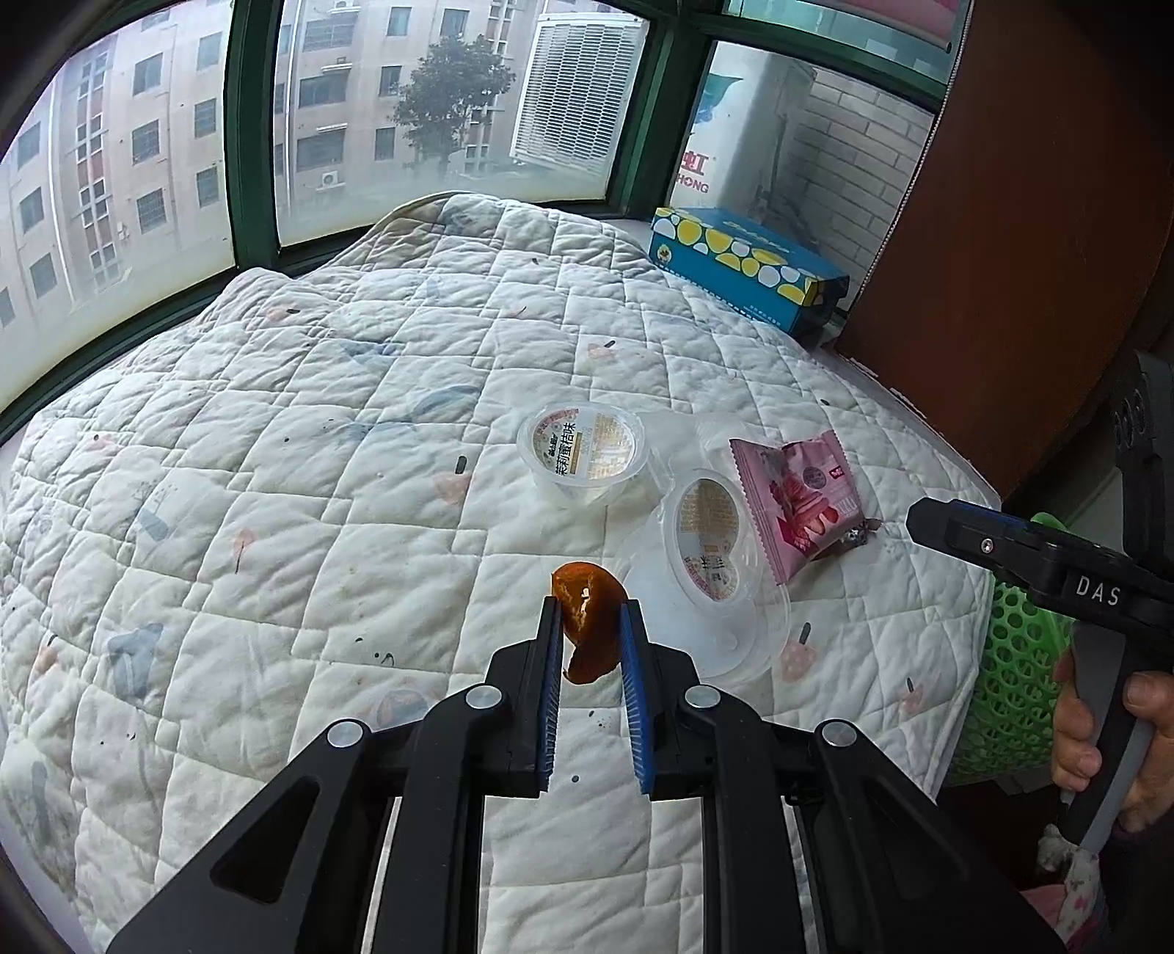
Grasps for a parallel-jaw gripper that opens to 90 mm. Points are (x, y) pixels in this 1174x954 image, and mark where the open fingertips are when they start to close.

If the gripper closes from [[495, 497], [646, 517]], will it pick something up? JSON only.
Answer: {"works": false, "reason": "blocked"}

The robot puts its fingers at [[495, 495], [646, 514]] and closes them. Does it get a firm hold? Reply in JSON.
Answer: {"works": false, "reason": "blocked"}

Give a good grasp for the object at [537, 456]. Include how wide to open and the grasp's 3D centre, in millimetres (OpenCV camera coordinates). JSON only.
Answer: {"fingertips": [[500, 448], [652, 483]], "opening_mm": 90, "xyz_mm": [-6, -20, 256]}

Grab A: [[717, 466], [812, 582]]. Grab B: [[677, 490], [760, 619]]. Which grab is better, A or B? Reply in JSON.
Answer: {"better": "A", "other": "slips"}

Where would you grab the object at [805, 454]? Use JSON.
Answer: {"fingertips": [[732, 465], [820, 579]]}

